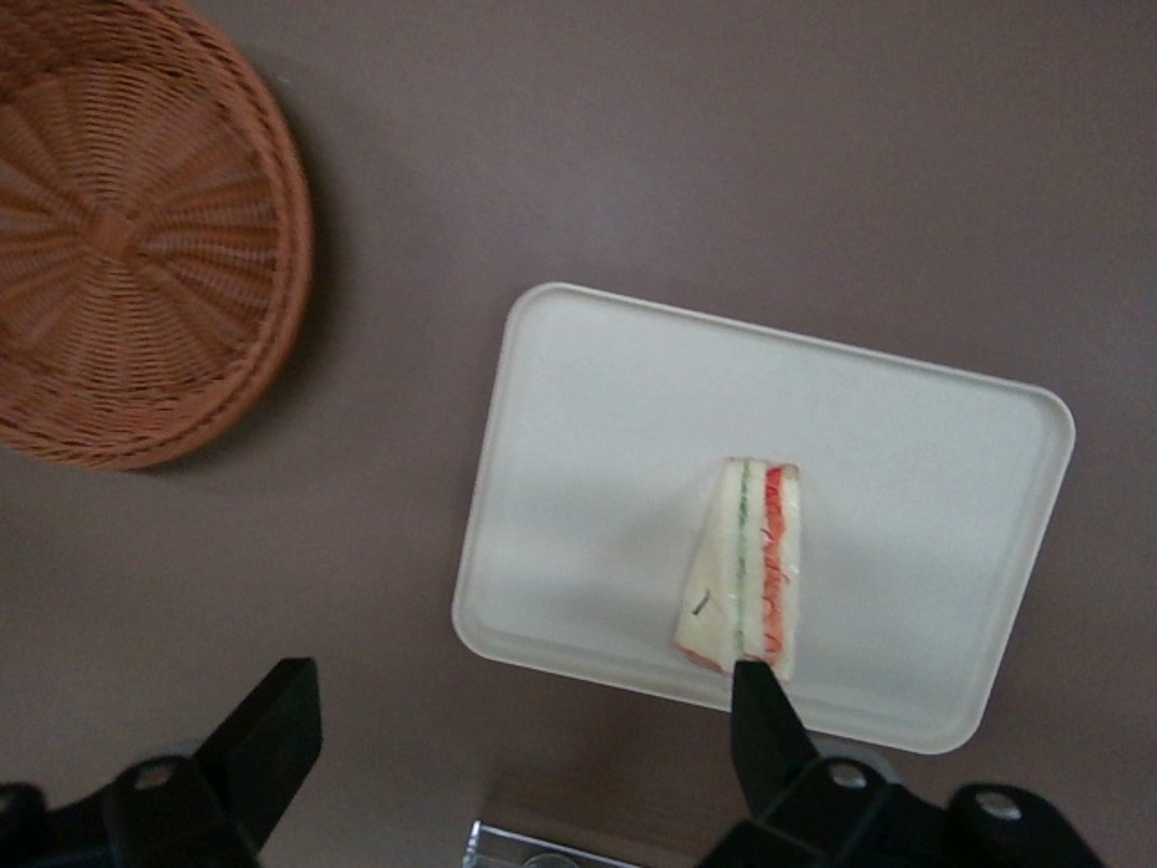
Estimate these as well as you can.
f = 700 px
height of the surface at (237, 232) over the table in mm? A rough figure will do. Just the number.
17
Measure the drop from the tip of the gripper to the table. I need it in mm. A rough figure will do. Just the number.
319
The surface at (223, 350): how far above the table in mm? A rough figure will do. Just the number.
20
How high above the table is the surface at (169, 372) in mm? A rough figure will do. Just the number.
17
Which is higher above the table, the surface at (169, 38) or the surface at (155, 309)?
surface at (169, 38)
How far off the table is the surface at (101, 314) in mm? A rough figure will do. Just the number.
16
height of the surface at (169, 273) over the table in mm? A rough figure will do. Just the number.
16
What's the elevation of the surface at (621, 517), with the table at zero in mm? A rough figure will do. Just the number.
0
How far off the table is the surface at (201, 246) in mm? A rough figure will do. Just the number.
17
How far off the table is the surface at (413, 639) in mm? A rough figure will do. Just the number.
0
